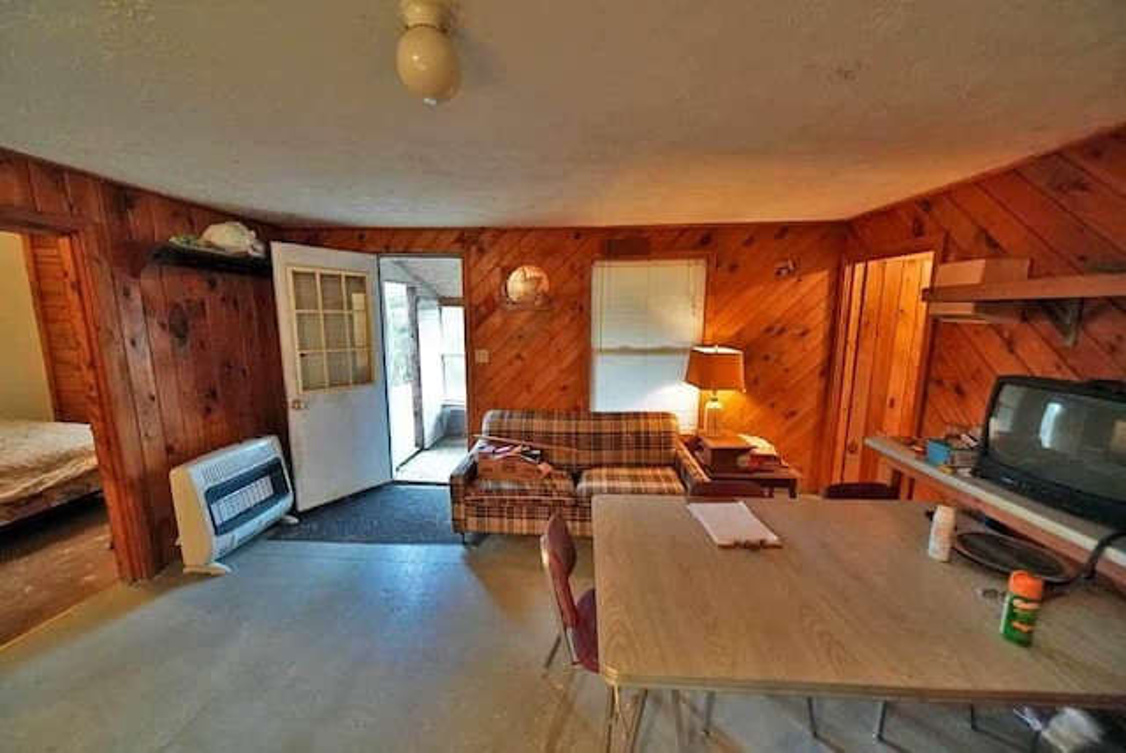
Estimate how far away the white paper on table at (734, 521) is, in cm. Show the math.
Edges: (688, 504), (780, 545)
True size ≈ 39.2 cm
Size in pixels = √((780 - 688)² + (545 - 504)²) = 101 px
Focal length ≈ 430 px
Distance from the camera = focal length × true size / size in pixels = 430 × 39.2 / 101 = 166.9 cm
